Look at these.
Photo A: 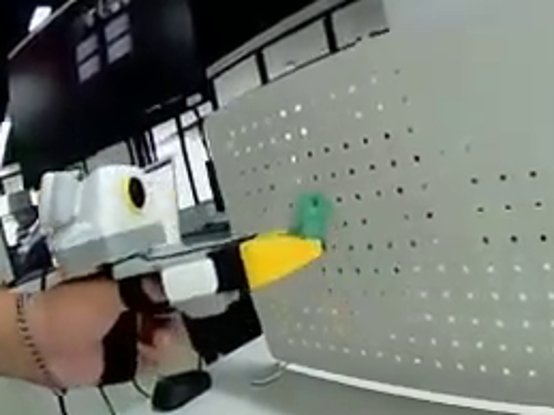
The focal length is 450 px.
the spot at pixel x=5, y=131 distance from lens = 416.2 centimetres
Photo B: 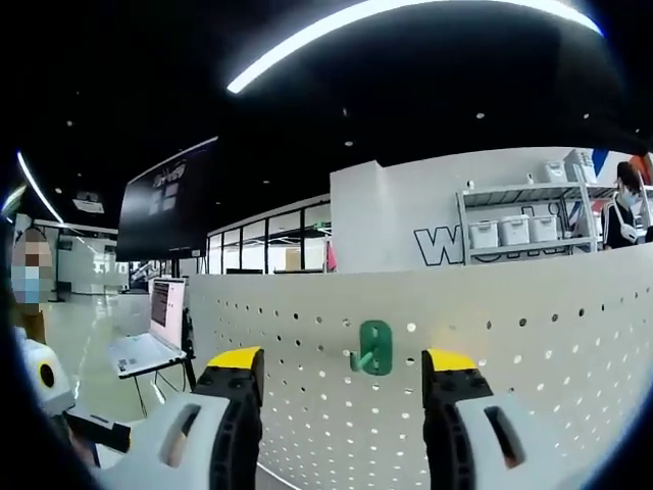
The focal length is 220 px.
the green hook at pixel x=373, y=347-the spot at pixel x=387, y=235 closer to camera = the green hook at pixel x=373, y=347
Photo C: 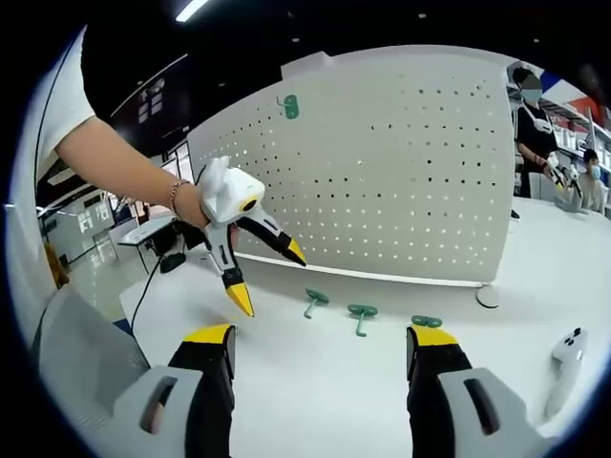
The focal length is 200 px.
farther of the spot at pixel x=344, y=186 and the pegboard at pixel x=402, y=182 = the spot at pixel x=344, y=186
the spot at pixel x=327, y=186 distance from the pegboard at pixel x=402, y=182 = 12.1 centimetres
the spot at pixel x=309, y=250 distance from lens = 39.9 centimetres
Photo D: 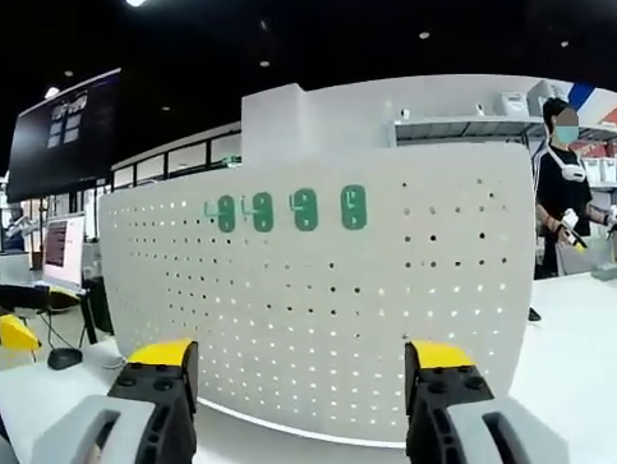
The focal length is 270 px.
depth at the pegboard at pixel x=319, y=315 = 28.9 centimetres
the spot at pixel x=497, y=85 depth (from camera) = 210.5 centimetres
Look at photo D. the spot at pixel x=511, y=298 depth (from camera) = 21.6 centimetres
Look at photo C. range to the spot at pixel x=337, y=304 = 30.7 centimetres
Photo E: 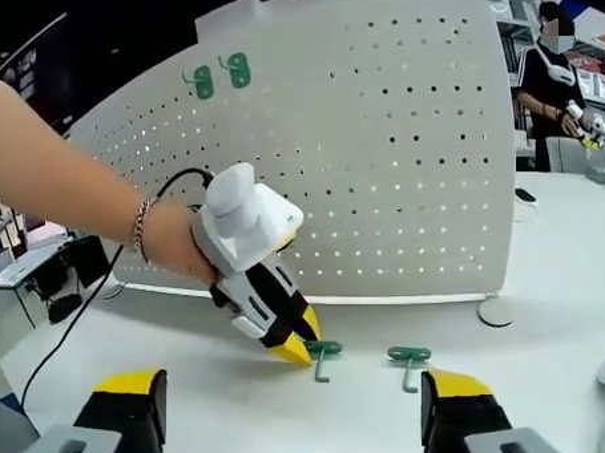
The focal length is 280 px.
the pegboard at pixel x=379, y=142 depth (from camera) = 28.1 centimetres
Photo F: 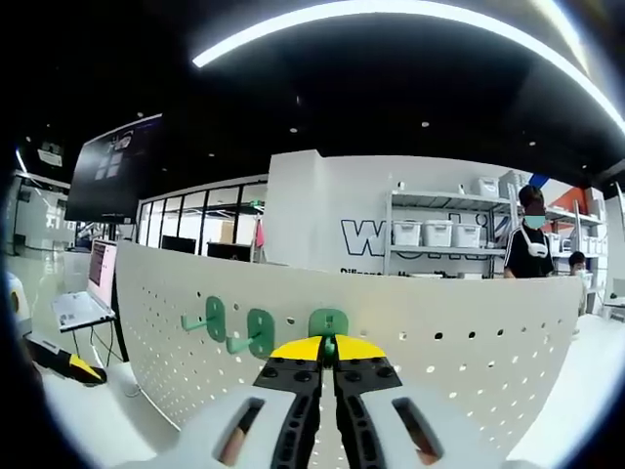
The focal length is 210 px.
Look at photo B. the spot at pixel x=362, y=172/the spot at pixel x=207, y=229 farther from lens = the spot at pixel x=362, y=172
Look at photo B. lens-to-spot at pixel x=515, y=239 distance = 146.9 centimetres
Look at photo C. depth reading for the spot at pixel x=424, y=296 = 28.3 centimetres
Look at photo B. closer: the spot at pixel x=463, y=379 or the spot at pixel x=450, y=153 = the spot at pixel x=463, y=379
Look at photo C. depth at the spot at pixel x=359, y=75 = 22.4 centimetres
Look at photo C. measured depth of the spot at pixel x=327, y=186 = 32.6 centimetres
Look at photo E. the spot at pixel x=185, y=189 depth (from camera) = 37.4 centimetres
